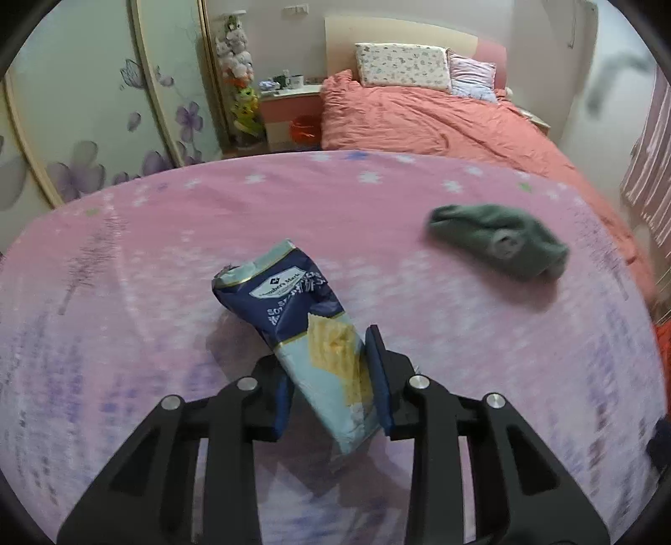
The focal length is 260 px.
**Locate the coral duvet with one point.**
(440, 122)

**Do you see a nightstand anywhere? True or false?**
true

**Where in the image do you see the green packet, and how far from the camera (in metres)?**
I don't see the green packet anywhere in the frame.

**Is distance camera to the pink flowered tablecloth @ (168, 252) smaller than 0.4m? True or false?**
true

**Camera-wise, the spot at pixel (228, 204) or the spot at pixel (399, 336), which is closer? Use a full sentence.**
Depth-wise, of the spot at pixel (228, 204) and the spot at pixel (399, 336), the nearer is the spot at pixel (399, 336).

